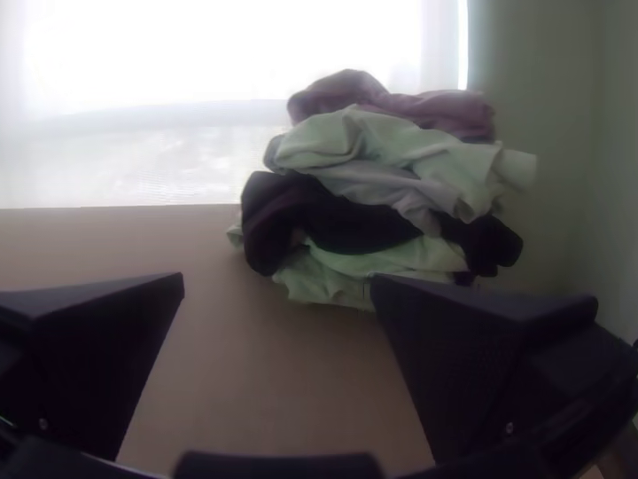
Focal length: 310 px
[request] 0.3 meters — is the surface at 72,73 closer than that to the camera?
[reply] no
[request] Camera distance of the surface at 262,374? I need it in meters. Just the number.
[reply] 0.224
